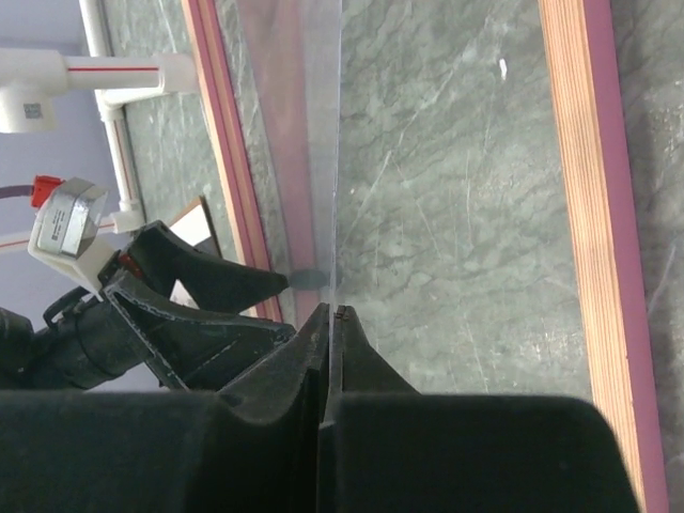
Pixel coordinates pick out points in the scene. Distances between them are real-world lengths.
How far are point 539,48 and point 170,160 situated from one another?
51.1 cm

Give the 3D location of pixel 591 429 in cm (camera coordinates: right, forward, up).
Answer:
(1.7, 3.1, -1.2)

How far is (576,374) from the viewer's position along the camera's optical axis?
20.5 cm

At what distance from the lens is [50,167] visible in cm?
85.5

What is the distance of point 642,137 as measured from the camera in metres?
0.16

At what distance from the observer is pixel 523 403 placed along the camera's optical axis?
0.107 ft

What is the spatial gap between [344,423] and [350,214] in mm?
285

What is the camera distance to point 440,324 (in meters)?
0.27

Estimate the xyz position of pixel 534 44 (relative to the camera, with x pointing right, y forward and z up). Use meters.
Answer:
(0.079, 0.186, 0.087)

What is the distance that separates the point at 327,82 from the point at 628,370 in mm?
234

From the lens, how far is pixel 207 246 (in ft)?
1.78

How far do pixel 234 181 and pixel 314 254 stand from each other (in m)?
0.11

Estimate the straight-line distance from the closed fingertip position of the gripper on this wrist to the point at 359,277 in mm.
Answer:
173

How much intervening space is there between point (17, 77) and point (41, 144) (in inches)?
24.04

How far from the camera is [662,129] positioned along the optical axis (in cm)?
15.7

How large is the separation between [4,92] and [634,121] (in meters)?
0.39

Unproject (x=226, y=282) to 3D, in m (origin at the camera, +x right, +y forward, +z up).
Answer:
(-0.097, 0.391, -0.022)

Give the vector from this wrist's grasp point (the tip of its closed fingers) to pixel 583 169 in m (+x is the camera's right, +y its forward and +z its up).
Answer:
(0.088, 0.012, 0.049)

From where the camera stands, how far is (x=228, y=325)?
11.91 inches

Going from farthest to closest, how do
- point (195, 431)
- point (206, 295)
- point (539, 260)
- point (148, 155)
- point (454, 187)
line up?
1. point (148, 155)
2. point (206, 295)
3. point (454, 187)
4. point (539, 260)
5. point (195, 431)

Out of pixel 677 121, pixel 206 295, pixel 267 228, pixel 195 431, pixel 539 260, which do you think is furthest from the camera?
pixel 267 228

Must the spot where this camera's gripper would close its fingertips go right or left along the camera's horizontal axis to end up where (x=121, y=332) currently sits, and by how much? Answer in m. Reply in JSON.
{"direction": "left", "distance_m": 0.146}

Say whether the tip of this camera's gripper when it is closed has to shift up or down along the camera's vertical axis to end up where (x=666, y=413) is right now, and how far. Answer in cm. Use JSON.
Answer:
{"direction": "down", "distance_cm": 4.3}

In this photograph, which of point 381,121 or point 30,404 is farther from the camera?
point 381,121

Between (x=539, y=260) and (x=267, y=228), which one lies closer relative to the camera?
(x=539, y=260)

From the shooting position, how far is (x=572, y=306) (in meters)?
0.20

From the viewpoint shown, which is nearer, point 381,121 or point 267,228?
point 381,121
